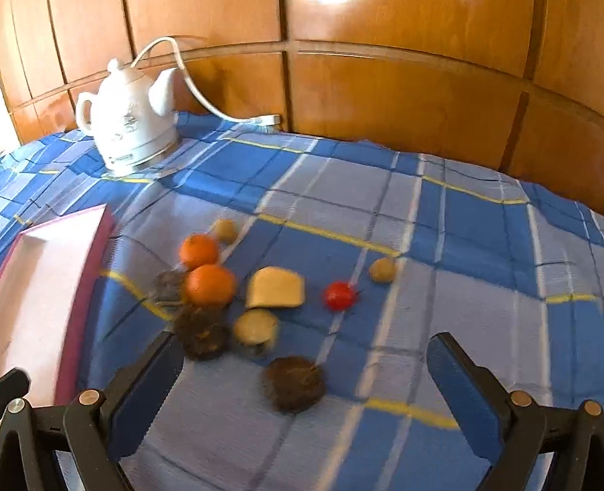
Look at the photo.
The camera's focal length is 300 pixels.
Checking: how far is point (320,6) from my camera right now? Reply in plain English. From the viewpoint of this photo, point (320,6) is 34.9 cm away.
Camera-to-point (461,356) range? Reply in plain English. Point (461,356) lies at roughly 8.2 cm from the camera.
Okay, point (310,286) versus point (442,459): which one's closer to the camera? Reply in plain English. Of point (310,286) and point (442,459), the one in front from the camera's view is point (442,459).
Is it the case that point (325,351) is closer to the camera than point (301,387)? Reply YES or NO. NO
Quick check: how far is point (310,286) from point (301,387)? Reply in plain English. The direct distance between point (310,286) and point (301,387) works out to 10.7 cm.
Give me the depth of point (205,225). Reply in plain English. Point (205,225) has a depth from the camera of 34.0 cm.
Any idea how far point (461,356) is from point (442,459)? Reply in plain English. In the real scene, point (461,356) and point (442,459) are separated by 14.7 cm, point to point.
